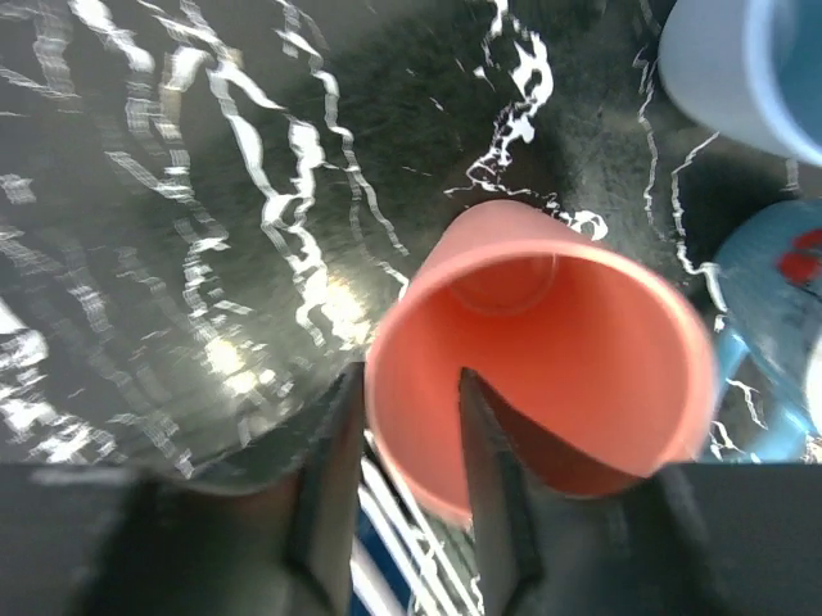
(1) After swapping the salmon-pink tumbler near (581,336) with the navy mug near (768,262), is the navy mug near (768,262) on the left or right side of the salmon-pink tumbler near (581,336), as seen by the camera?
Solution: left
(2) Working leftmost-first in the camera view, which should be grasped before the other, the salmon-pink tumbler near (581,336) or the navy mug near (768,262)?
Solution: the salmon-pink tumbler
